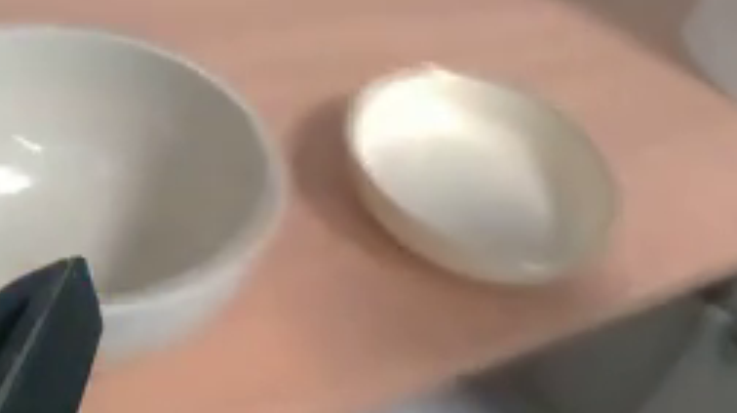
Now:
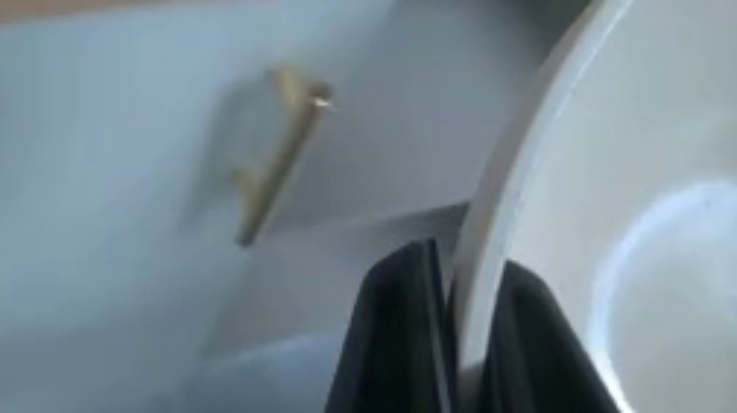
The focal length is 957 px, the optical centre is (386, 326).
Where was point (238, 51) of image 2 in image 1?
out of view
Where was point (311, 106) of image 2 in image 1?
out of view
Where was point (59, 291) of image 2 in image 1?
out of view
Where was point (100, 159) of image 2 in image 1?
out of view
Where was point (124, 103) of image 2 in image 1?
out of view
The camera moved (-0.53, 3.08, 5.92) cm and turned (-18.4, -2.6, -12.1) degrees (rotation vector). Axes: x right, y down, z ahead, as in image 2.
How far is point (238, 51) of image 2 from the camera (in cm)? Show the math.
Match in image 1: out of view, so can't triangulate
Estimated depth ≈ 35.8 cm
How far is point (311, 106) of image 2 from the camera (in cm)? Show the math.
Match in image 1: out of view, so can't triangulate
Estimated depth ≈ 40.9 cm
